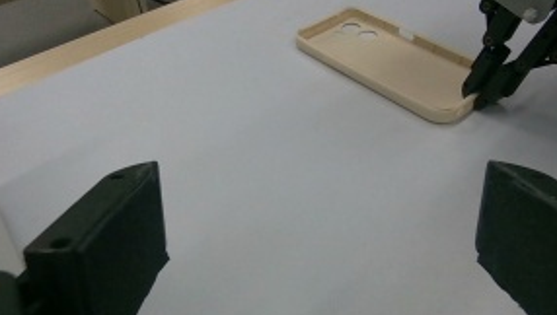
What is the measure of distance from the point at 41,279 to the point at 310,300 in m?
0.16

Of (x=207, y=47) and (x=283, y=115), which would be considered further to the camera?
(x=207, y=47)

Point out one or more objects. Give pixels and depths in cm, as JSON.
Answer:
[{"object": "case", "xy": [386, 59], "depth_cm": 36.5}]

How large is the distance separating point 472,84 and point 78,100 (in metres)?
0.31

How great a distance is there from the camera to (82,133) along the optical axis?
1.044ft

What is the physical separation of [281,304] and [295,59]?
234 mm

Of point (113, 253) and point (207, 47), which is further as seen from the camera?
point (207, 47)

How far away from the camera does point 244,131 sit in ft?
1.01

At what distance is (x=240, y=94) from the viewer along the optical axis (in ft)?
1.12

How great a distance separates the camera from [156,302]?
8.38 inches

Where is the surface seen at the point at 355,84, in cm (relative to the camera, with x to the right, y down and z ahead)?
(6.3, -5.9, 34.3)

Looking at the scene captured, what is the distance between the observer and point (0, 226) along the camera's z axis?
0.23 metres

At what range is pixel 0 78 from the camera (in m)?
0.42

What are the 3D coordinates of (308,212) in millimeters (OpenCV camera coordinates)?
(18, 33, 249)

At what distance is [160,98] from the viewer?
0.35 meters

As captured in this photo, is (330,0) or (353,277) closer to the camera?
(353,277)

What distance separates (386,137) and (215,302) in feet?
0.53

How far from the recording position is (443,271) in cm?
21.5
